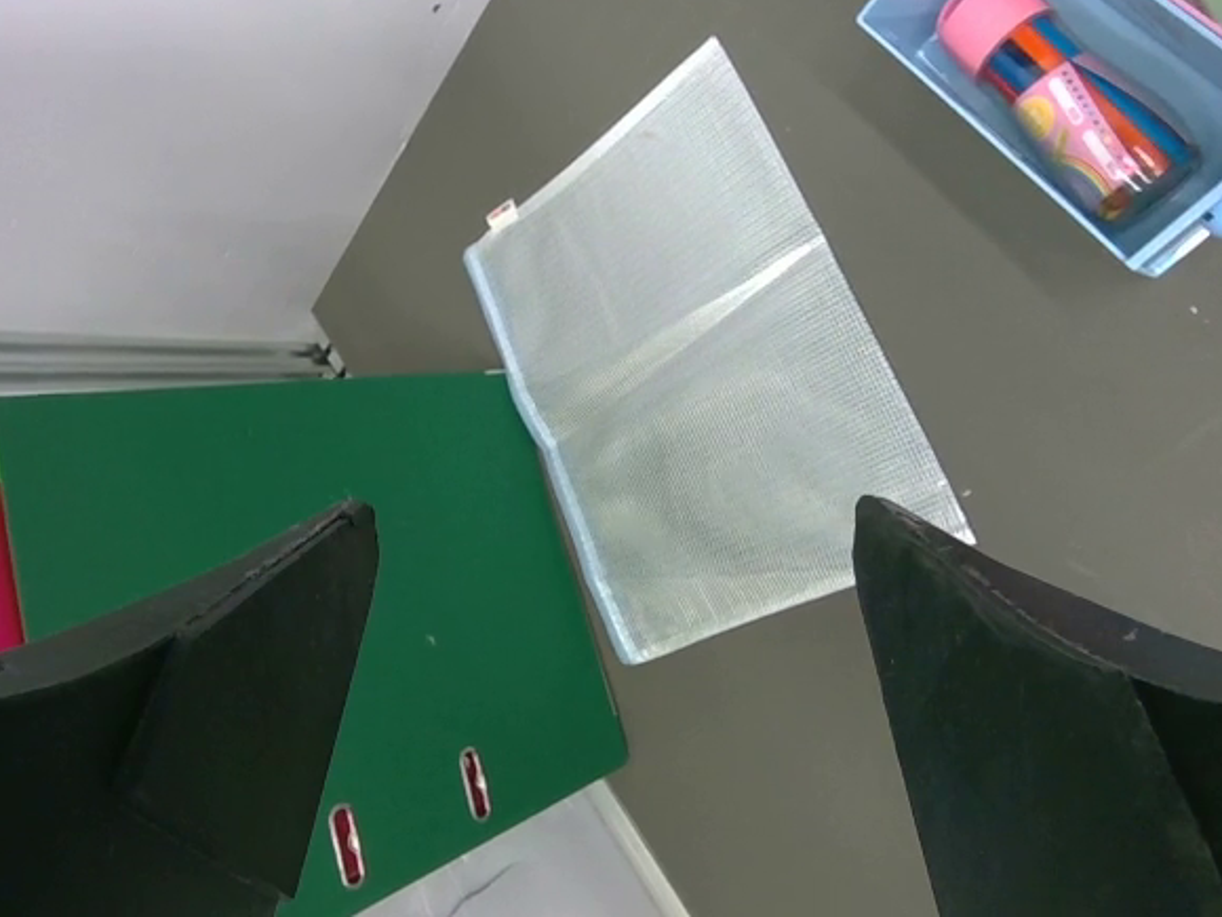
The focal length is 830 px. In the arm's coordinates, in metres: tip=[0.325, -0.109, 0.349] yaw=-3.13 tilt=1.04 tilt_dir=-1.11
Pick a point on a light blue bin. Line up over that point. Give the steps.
Light blue bin: at (1214, 89)
Where the gripper would land: (1007, 459)
Gap right in the picture ≈ 0.087 m
Gap up in the picture ≈ 0.159 m
Picture right, in the arm's axes = (cos(yaw), sin(yaw)) = (cos(-3.13), sin(-3.13)) = (-1.000, -0.012)
Picture up, in the arm's axes = (-sin(yaw), cos(yaw)) = (0.012, -1.000)
Move = gap right · picture right + gap up · picture up = 0.087 · (-1.000, -0.012) + 0.159 · (0.012, -1.000) = (-0.085, -0.160) m
New position = tip + move = (0.325, -0.109) + (-0.085, -0.160) = (0.240, -0.269) m
Length of the move = √((-0.085)² + (-0.160)²) = 0.181 m
Already lined up (within 0.02 m)? 0.181 ≥ 0.02, so no
